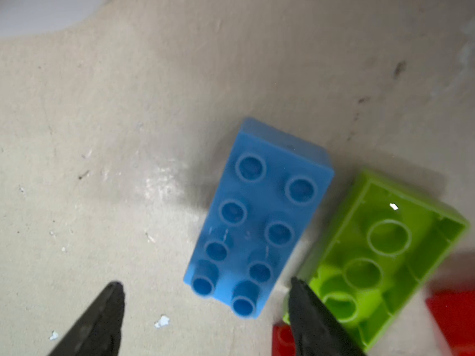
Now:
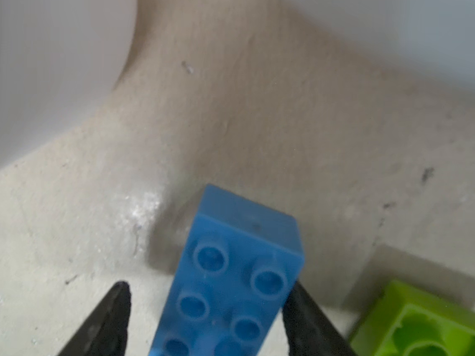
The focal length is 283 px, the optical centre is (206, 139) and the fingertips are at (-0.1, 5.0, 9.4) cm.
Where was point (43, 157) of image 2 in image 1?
[62, 58]
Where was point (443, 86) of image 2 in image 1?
out of view
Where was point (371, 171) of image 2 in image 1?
[348, 67]
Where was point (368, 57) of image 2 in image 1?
out of view
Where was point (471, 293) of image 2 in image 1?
[437, 187]
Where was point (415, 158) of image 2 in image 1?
[389, 52]
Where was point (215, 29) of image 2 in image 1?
out of view
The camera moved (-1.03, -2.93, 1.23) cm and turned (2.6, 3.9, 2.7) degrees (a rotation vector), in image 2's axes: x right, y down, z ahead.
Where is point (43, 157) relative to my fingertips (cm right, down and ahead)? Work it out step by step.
In image 1: (62, 58)
Lens distortion: small, but non-square pixels can throw off triangulation
Estimated depth ≈ 10.2 cm
Right of the camera = (x - centre x) × depth / focal length = (43 - 206) × 10.2 / 283 = -5.9 cm
Down from the camera = (y - centre y) × depth / focal length = (157 - 139) × 10.2 / 283 = 0.6 cm
Offset = (right, down, depth) - fingertips = (-5.9, 0.6, 10.2) - (-0.1, 5.0, 9.4) = (-5.8, -4.4, 0.8) cm
Is that point where the fingertips would close? no
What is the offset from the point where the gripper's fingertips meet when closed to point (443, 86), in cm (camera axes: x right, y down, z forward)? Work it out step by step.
In image 1: out of view, so can't triangulate
Estimated depth ≈ 7.6 cm
Right of the camera = (x - centre x) × depth / focal length = (443 - 206) × 7.6 / 283 = 6.4 cm
Down from the camera = (y - centre y) × depth / focal length = (86 - 139) × 7.6 / 283 = -1.4 cm
Offset = (right, down, depth) - fingertips = (6.4, -1.4, 7.6) - (-0.1, 5.0, 9.4) = (6.5, -6.4, -1.8) cm
Is that point where the fingertips would close? no
